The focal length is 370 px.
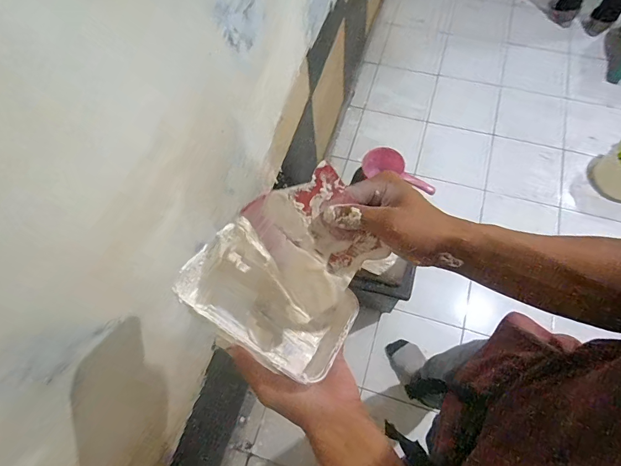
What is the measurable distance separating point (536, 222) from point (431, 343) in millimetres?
689

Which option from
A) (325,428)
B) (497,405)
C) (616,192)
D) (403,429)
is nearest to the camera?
(325,428)

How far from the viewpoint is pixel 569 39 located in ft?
5.422

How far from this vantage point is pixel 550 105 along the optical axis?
1.606 m

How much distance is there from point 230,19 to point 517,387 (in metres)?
0.634

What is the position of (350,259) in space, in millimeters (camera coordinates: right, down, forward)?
(38, 24, 342)

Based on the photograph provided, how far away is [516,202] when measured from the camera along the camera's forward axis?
57.42 inches

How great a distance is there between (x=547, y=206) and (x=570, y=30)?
88.7cm

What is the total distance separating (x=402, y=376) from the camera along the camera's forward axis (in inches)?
48.07

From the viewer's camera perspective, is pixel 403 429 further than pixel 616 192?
No

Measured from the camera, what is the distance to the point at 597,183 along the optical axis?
1.393 metres

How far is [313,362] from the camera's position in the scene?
1.214ft

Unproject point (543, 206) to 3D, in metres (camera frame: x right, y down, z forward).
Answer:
(0.928, -0.107, 1.442)

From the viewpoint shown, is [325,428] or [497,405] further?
[497,405]

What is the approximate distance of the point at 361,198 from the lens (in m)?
0.340

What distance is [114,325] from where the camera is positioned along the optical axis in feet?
1.654

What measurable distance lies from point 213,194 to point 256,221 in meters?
0.334

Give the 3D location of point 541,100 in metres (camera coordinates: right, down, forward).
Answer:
(1.017, -0.584, 1.600)

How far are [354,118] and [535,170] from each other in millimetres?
763

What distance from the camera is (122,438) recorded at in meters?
0.575

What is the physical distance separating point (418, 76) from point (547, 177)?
0.714m

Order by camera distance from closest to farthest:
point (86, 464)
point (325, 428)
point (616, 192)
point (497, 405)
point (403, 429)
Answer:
point (325, 428) → point (497, 405) → point (86, 464) → point (403, 429) → point (616, 192)

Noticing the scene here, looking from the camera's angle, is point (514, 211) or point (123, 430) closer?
point (123, 430)
